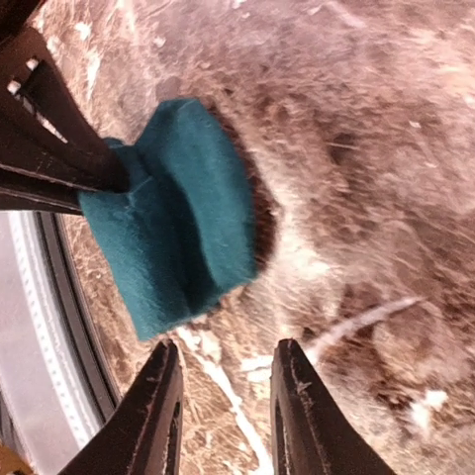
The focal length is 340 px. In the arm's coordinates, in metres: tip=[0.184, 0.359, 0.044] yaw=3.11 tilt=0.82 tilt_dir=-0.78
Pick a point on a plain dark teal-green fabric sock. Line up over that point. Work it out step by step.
Plain dark teal-green fabric sock: pixel (176, 237)
Spot straight below the gripper: (295, 322)
Gap right in the picture ~ -0.047 m
Gap up in the picture ~ 0.027 m
Picture right, in the arm's axes = (cos(yaw), sin(yaw)) = (cos(3.11), sin(3.11)) = (-1.000, 0.032)
Picture up, in the arm's axes = (-sin(yaw), cos(yaw)) = (-0.032, -1.000)
Move = gap right * picture right + gap up * picture up = -0.047 * (-1.000, 0.032) + 0.027 * (-0.032, -1.000) = (0.046, -0.029) m
New position = tip + move = (0.184, 0.359) + (0.046, -0.029) = (0.230, 0.330) m
Distance to move = sqrt(0.046**2 + (-0.029)**2) = 0.054 m
Lined up to begin with (within 0.02 m)? 0.054 >= 0.02, so no
